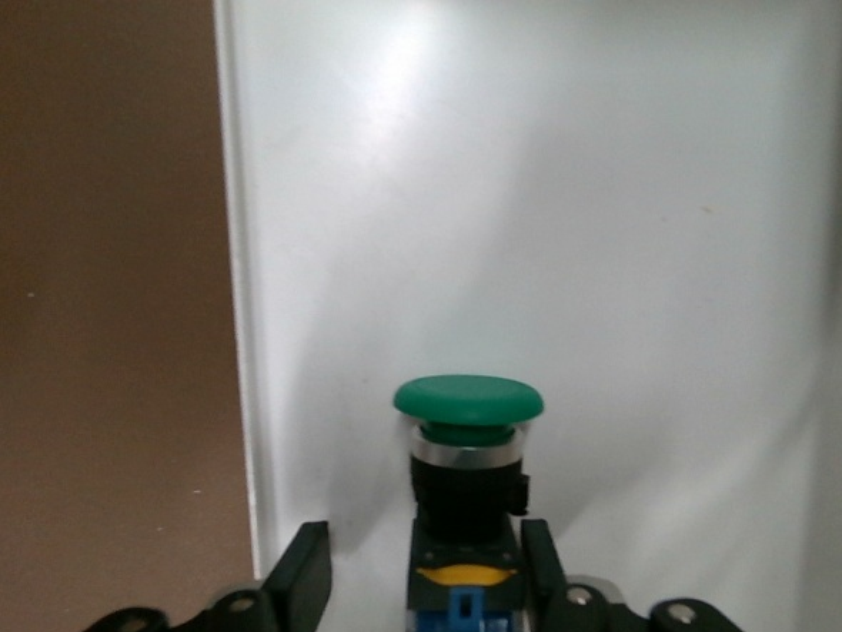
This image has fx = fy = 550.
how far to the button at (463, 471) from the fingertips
About 3.9 cm.
